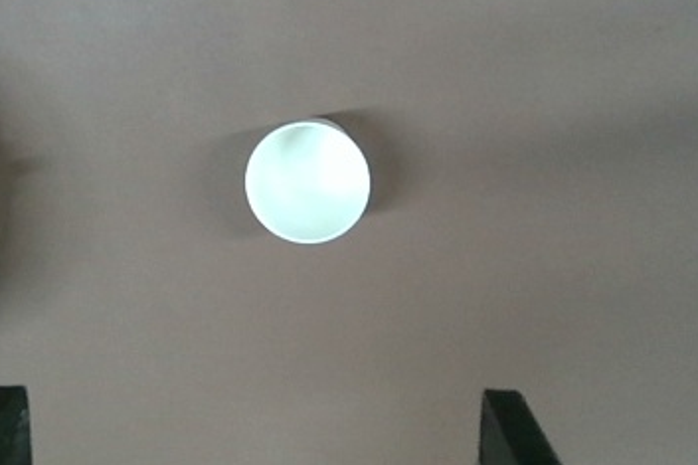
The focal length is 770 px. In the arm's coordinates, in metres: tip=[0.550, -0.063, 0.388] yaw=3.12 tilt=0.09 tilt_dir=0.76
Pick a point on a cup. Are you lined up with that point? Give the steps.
Cup: pixel (307, 177)
Going straight down, the gripper lands at: (323, 149)
Offset right in the image ≈ -0.012 m
Offset up in the image ≈ -0.021 m
Image right, in the arm's axes = (cos(yaw), sin(yaw)) = (cos(3.12), sin(3.12)) = (-1.000, 0.022)
Image up, in the arm's axes = (-sin(yaw), cos(yaw)) = (-0.022, -1.000)
Move = offset right * image right + offset up * image up = -0.012 * (-1.000, 0.022) + (-0.021) * (-0.022, -1.000) = (0.012, 0.021) m
Goal = tip + move = (0.550, -0.063) + (0.012, 0.021) = (0.562, -0.042) m
Length of the move = sqrt(0.012^2 + 0.021^2) = 0.024 m
Lined up (within 0.02 m)? 0.024 >= 0.02, so no
